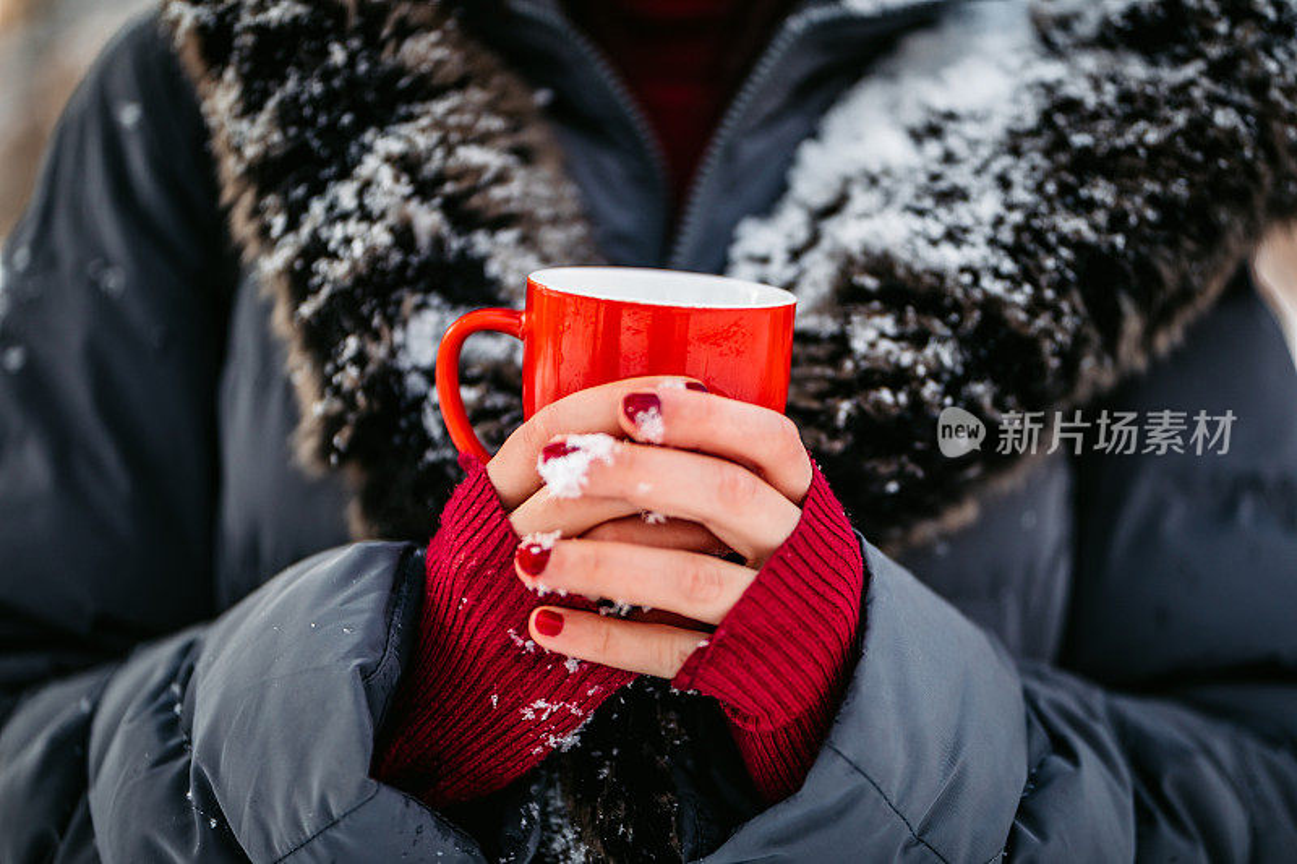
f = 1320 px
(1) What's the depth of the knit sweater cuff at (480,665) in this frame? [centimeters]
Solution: It's about 40.7 cm away.
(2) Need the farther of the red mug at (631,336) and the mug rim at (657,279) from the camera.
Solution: The mug rim is the more distant one.
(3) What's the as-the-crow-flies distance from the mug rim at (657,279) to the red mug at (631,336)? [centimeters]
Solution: roughly 9.0 cm
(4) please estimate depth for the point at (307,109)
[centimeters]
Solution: 52.1 cm.
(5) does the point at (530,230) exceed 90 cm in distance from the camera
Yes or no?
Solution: no
